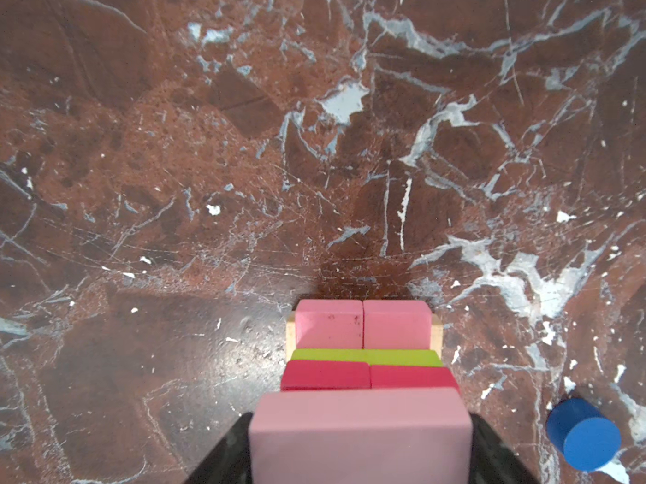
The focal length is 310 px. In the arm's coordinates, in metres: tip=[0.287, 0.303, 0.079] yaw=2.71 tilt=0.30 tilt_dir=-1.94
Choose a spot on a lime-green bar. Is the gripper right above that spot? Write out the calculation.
Lime-green bar: pixel (366, 357)
Where the gripper would land: (353, 428)
Offset right in the image: about 0.005 m
Offset up in the image: about 0.006 m
Image right, in the arm's axes = (cos(yaw), sin(yaw)) = (cos(2.71), sin(2.71)) = (-0.908, 0.418)
Image up, in the arm's axes = (-sin(yaw), cos(yaw)) = (-0.418, -0.908)
Move = offset right * image right + offset up * image up = 0.005 * (-0.908, 0.418) + 0.006 * (-0.418, -0.908) = (-0.007, -0.003) m
New position = tip + move = (0.287, 0.303) + (-0.007, -0.003) = (0.280, 0.300) m
Length of the move = sqrt((-0.007)^2 + (-0.003)^2) = 0.008 m
Lined up (within 0.02 m)? 0.008 < 0.02, so yes
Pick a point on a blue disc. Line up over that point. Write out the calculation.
Blue disc: pixel (584, 435)
Where the gripper would land: (353, 428)
Offset right in the image: about 0.118 m
Offset up in the image: about -0.049 m
Image right, in the arm's axes = (cos(yaw), sin(yaw)) = (cos(2.71), sin(2.71)) = (-0.908, 0.418)
Image up, in the arm's axes = (-sin(yaw), cos(yaw)) = (-0.418, -0.908)
Move = offset right * image right + offset up * image up = 0.118 * (-0.908, 0.418) + (-0.049) * (-0.418, -0.908) = (-0.087, 0.094) m
New position = tip + move = (0.287, 0.303) + (-0.087, 0.094) = (0.200, 0.397) m
Length of the move = sqrt((-0.087)^2 + 0.094^2) = 0.128 m
Lined up before the move (within 0.02 m)? 0.128 >= 0.02, so no
